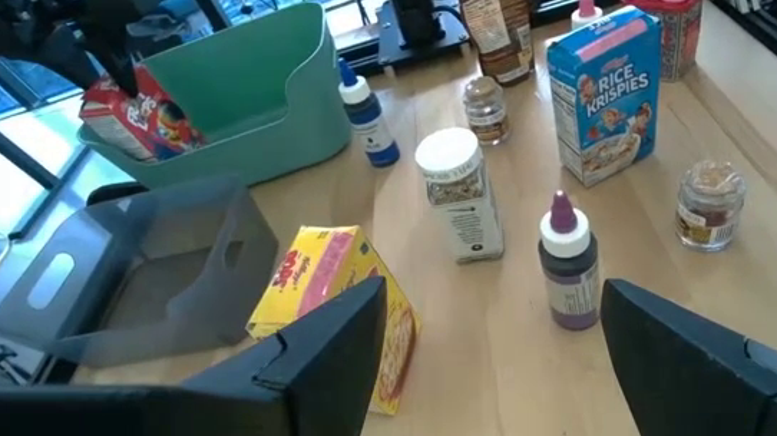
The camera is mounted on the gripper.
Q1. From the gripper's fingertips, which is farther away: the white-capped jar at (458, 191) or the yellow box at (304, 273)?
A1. white-capped jar

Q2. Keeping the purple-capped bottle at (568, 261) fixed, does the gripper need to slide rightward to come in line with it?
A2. yes

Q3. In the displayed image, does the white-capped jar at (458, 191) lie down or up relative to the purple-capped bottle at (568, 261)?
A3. up

